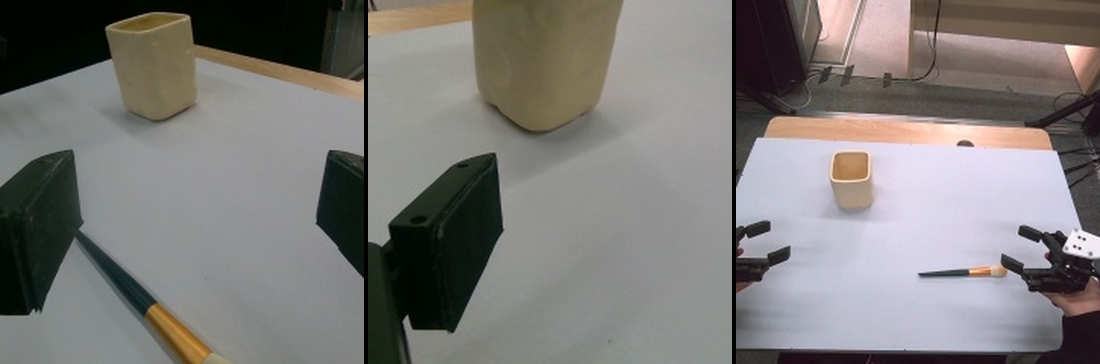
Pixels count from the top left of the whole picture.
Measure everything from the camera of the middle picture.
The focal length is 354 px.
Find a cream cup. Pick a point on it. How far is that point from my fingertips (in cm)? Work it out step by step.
Where the fingertips would meet: pixel (627, 192), depth: about 11.4 cm
Cream cup: pixel (547, 48), depth: about 21.7 cm
Forward = object depth - fingertip depth = 21.7 - 11.4 = 10.3 cm
Right of the fingertips: about -4.0 cm
Down from the fingertips: about -8.2 cm
Distance = sqrt(forward^2 + right^2 + down^2) = sqrt(10.3^2 + (-4.0)^2 + (-8.2)^2) = 13.8 cm
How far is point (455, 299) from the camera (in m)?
0.074
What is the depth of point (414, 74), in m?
0.302
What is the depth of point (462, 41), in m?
0.357
